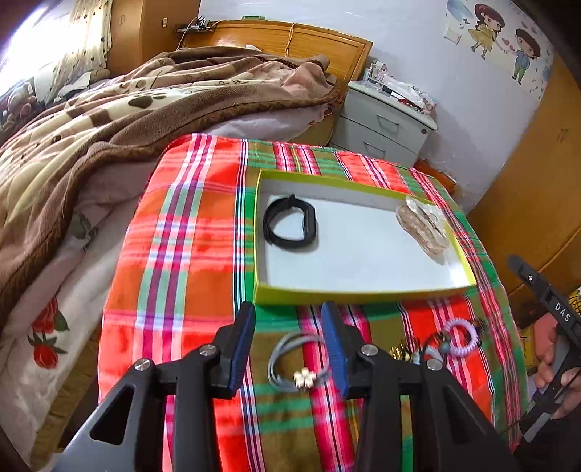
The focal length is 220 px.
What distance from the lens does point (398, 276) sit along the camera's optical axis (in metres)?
0.230

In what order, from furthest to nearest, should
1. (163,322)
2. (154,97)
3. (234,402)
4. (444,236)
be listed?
(154,97)
(444,236)
(163,322)
(234,402)

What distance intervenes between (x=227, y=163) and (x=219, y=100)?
0.293 metres

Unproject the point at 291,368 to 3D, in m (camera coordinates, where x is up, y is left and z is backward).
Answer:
(-0.091, -0.003, -0.155)

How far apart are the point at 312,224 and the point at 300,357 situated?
0.126m

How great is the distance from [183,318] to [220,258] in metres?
0.066

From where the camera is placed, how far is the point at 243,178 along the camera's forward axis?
27.6 centimetres

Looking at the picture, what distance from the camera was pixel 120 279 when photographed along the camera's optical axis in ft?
0.526

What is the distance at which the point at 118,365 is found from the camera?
119mm

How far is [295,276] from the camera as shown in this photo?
0.203 metres

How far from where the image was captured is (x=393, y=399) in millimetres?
51

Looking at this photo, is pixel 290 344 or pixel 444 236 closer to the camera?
pixel 290 344

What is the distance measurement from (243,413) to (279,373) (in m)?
0.042

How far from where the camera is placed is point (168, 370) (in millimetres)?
66

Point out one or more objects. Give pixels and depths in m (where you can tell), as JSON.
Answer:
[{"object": "black wristband", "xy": [290, 225], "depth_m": 0.240}, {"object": "plaid-covered desk", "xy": [189, 254], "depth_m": 0.194}, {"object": "grey cord bracelet", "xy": [290, 363]}, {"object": "green-rimmed box", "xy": [348, 288]}]

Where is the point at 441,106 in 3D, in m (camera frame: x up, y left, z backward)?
(0.818, -0.876, -0.848)

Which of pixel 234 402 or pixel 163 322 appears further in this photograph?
pixel 163 322

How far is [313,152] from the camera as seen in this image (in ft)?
1.140
